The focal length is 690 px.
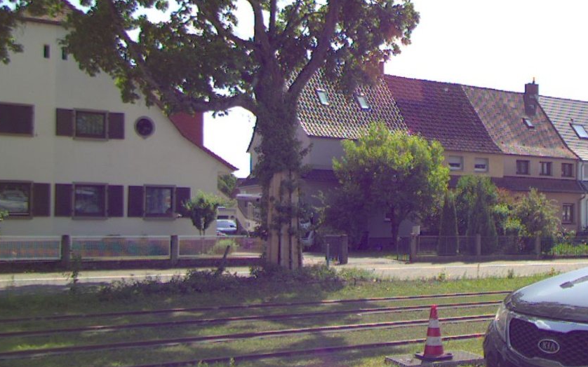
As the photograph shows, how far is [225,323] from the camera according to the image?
986 cm

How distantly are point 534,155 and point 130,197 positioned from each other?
25597 mm

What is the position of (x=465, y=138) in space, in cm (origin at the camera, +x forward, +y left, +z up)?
(4078, -1037, 265)

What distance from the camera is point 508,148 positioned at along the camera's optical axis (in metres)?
41.2

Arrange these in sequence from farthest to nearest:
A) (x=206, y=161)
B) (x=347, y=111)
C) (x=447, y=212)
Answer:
1. (x=347, y=111)
2. (x=206, y=161)
3. (x=447, y=212)

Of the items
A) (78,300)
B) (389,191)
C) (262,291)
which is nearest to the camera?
(78,300)

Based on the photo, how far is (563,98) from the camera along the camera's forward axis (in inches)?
1918

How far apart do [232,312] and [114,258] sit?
1235 cm

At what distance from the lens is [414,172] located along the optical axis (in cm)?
3352

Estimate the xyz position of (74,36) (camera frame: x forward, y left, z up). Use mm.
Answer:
(15825, 4666, 3035)

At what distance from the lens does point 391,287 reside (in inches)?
561

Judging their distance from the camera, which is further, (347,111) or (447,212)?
(347,111)

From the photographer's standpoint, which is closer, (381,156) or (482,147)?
(381,156)

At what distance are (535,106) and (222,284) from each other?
3786 cm

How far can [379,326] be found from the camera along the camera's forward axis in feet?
30.8

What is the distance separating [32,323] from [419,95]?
35028mm

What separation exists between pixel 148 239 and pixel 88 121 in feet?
17.0

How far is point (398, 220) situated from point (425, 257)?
11.7 m

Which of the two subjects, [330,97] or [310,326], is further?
[330,97]

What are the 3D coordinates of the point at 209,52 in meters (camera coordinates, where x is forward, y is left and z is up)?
(16.05, 1.85, 2.81)

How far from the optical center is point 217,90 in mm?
16285

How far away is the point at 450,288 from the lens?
560 inches

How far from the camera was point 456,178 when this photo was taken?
32.5 metres
